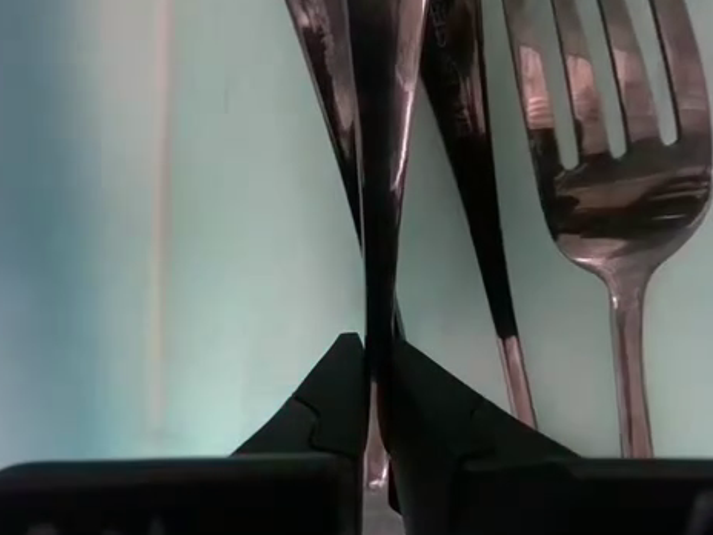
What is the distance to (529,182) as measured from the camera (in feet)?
0.334

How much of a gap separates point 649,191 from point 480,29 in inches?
1.74

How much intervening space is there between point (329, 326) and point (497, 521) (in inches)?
2.86

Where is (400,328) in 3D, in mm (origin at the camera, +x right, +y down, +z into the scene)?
(10, 14, 116)

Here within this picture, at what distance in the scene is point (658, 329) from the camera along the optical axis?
0.356 feet

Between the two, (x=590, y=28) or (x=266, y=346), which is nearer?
(x=590, y=28)

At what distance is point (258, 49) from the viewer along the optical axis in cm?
9.9

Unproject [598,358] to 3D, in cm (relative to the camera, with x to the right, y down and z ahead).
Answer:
(5.4, 2.0, 11.3)

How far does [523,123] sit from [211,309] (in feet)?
0.266

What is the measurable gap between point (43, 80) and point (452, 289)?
10.4 cm

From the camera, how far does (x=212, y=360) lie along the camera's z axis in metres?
0.126

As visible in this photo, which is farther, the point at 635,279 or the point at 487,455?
the point at 635,279

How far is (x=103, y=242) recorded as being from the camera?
0.396 feet

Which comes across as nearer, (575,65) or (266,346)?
(575,65)

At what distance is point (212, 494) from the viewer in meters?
0.035

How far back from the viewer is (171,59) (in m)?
0.102

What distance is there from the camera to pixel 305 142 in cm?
10.4

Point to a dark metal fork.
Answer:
(371, 174)
